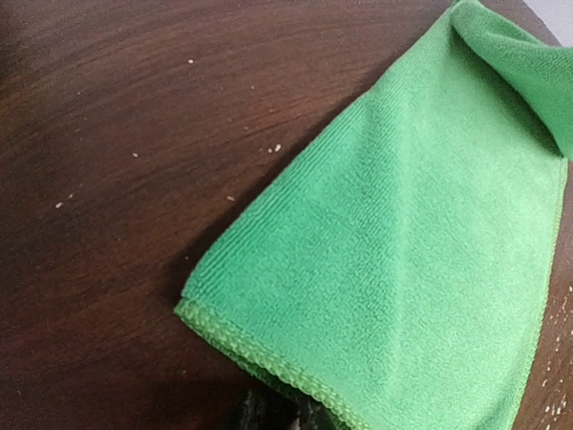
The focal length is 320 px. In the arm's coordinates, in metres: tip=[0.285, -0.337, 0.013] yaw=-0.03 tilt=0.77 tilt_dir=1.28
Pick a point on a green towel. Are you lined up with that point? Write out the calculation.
Green towel: pixel (376, 287)
Where the gripper would land if it went straight down: (275, 402)
Error right in the image ≈ 0.034 m
Error up in the image ≈ 0.039 m
Image right, in the arm's axes = (cos(yaw), sin(yaw)) = (cos(-0.03), sin(-0.03)) = (1.000, -0.030)
Image up, in the arm's axes = (-sin(yaw), cos(yaw)) = (0.030, 1.000)
Move = error right * image right + error up * image up = 0.034 * (1.000, -0.030) + 0.039 * (0.030, 1.000) = (0.035, 0.038) m
Target = tip + move = (0.285, -0.337) + (0.035, 0.038) = (0.320, -0.299) m
Distance to move = sqrt(0.035^2 + 0.038^2) = 0.052 m
Lined up (within 0.02 m)? 0.052 >= 0.02, so no
